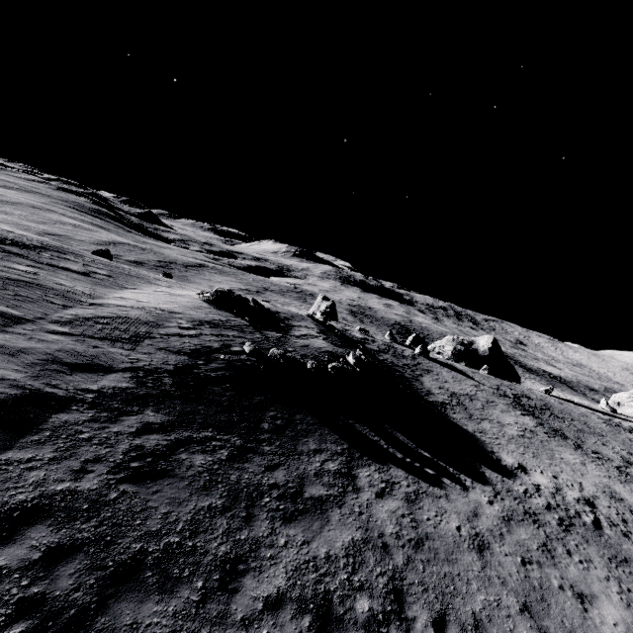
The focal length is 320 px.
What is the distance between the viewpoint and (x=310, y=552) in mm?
8039

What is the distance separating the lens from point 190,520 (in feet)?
24.4

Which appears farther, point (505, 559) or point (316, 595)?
point (505, 559)

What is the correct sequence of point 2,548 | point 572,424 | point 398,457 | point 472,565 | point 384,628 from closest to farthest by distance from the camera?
1. point 2,548
2. point 384,628
3. point 472,565
4. point 398,457
5. point 572,424

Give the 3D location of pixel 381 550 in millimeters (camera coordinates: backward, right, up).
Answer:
(-9000, 1842, -6652)

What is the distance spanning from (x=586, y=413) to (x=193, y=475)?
1869 inches

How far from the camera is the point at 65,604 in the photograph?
5055 millimetres

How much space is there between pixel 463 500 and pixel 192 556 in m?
10.8

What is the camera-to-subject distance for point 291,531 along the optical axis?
8430 millimetres

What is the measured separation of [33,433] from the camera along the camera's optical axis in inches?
308

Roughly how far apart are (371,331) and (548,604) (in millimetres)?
60932

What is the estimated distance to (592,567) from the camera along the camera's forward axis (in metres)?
11.4

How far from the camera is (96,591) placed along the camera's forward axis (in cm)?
539

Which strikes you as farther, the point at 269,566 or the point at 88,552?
the point at 269,566

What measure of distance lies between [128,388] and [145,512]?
540 cm

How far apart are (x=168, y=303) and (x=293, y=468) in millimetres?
14102

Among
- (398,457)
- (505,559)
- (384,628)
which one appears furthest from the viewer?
(398,457)

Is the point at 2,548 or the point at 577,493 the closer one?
the point at 2,548

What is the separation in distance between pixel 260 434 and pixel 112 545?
6.18 meters

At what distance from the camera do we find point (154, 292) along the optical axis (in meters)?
21.8

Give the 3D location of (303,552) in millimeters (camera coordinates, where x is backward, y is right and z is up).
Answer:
(-7965, -336, -5936)

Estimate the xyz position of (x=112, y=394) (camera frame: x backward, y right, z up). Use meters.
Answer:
(-10.70, -6.90, -2.62)

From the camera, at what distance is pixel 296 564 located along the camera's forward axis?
7.58m
